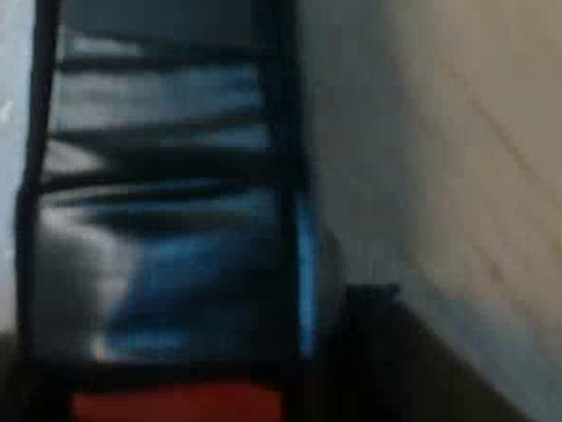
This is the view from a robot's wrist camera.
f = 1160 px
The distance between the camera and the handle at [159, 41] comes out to 90 mm.
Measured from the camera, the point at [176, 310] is 91 mm away.
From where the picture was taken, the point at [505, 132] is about 122 mm away.
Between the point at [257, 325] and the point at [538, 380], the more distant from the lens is the point at [538, 380].
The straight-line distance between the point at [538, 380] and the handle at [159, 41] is 60 mm.
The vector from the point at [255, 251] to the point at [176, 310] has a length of 8 mm.
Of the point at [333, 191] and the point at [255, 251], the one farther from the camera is the point at [333, 191].
